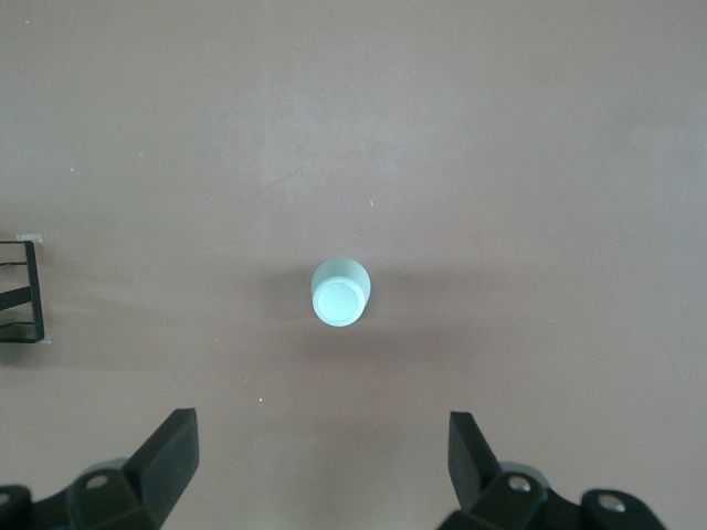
the spot at pixel column 653, row 70 z distance from camera - 0.505 m.
distance from camera to the spot at pixel column 105, row 225 - 0.532 m.
distance from camera to the spot at pixel column 57, row 193 - 0.525 m.
line length the spot at pixel column 653, row 70 to the spot at pixel column 57, row 193 - 0.739 m.
distance the spot at pixel column 105, row 225 to the spot at pixel column 628, row 299 - 0.674 m.
the spot at pixel column 586, row 246 depth value - 0.539 m.
camera range to the spot at pixel column 74, row 254 - 0.537 m.
